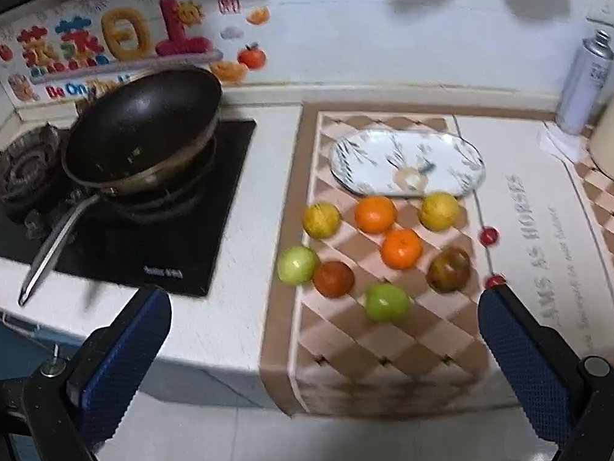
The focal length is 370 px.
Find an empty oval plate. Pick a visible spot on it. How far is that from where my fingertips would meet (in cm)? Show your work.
Where the fingertips would meet: pixel (321, 273), depth ≈ 13.1 cm
Empty oval plate: pixel (405, 162), depth ≈ 66.7 cm
Ahead = object depth - fingertip depth = 66.7 - 13.1 = 53.6 cm
Right of the fingertips ≈ 15.2 cm
Down from the fingertips ≈ -6.0 cm
Distance = sqrt(ahead^2 + right^2 + down^2) = sqrt(53.6^2 + 15.2^2 + (-6.0)^2) = 56.0 cm
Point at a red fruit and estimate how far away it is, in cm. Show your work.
Position in the image: (333, 277)
Opposite edges: (312, 279), (355, 279)
Span in pixels = 355 - 312 = 43 px
Physical span ≈ 5.8 cm
Depth = focal length * physical span / span in pixels = 370 * 5.8 / 43 = 49.9 cm
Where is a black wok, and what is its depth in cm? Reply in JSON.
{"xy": [143, 125], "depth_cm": 67.5}
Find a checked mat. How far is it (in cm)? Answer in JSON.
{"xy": [381, 349], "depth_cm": 44.9}
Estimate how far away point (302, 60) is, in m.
0.743
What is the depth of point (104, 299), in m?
0.505
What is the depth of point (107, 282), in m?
0.524
